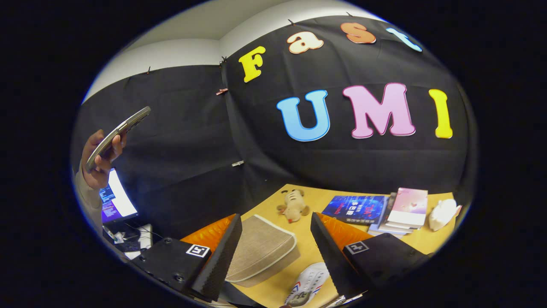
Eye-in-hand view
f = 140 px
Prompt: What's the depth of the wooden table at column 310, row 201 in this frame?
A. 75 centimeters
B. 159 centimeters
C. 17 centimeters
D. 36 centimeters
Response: A

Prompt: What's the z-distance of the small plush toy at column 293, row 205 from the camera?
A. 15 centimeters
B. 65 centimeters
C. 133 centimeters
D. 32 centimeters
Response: B

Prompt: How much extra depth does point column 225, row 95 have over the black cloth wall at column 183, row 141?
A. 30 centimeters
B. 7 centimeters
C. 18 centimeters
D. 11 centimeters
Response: A

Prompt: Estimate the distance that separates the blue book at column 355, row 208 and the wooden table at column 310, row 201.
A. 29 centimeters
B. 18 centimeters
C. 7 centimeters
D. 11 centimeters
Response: A

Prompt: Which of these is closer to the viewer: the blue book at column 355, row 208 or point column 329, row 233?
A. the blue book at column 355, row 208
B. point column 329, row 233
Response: B

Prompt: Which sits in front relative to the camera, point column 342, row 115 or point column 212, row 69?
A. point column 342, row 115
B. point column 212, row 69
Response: A

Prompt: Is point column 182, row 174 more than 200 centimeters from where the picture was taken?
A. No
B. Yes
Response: A

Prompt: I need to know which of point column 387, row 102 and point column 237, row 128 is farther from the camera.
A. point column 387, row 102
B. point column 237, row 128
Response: B

